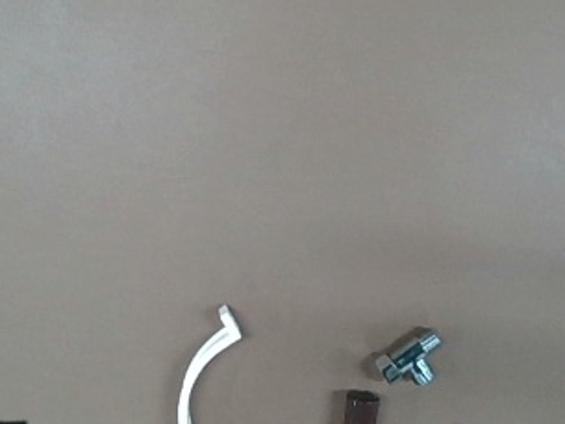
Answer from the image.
The depth of the point at (138,204) is 619 mm.
The point at (501,286) is at a depth of 644 mm.
Looking through the camera, the point at (560,34) is about 625 mm away.
In camera coordinates, the point at (439,297) has a depth of 642 mm.
The distance between the lens and the point at (358,191) is 629 mm.
